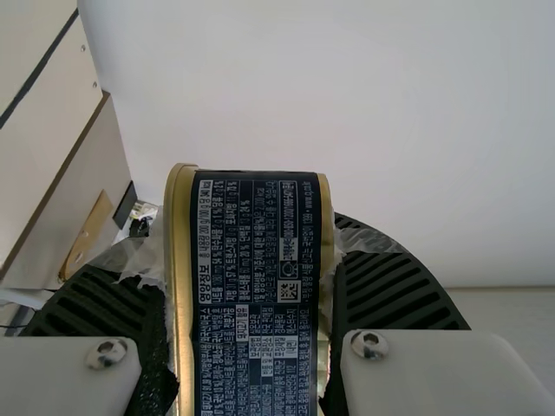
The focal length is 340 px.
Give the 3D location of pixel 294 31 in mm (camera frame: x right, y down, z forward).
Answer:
(28, -284, 559)

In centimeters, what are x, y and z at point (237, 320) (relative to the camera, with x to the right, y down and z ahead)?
(-1.2, 3.4, 9.7)

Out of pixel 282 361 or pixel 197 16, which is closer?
pixel 282 361

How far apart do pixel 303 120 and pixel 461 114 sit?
0.977 feet

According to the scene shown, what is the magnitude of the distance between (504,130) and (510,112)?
42mm

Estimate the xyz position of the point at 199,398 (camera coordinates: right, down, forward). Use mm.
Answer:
(-23, 57, 98)

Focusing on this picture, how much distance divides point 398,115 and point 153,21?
1.541 ft

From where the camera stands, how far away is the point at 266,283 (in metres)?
0.097

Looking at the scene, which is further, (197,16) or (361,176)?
(361,176)

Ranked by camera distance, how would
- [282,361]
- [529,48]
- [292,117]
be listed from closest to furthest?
[282,361] → [529,48] → [292,117]

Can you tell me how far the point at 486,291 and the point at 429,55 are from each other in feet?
2.758

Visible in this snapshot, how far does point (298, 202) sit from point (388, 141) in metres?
0.656

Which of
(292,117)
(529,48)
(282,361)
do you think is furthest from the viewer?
(292,117)

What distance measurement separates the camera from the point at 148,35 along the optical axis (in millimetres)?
588

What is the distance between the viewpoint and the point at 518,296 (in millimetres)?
1015

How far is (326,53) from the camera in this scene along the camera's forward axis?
57.9cm

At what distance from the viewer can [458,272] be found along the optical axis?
3.421 ft

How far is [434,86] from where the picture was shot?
0.593m

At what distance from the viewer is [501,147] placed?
0.671 m

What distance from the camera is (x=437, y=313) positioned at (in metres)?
0.079

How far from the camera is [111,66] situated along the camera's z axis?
2.129ft

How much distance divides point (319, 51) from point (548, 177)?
0.556 meters
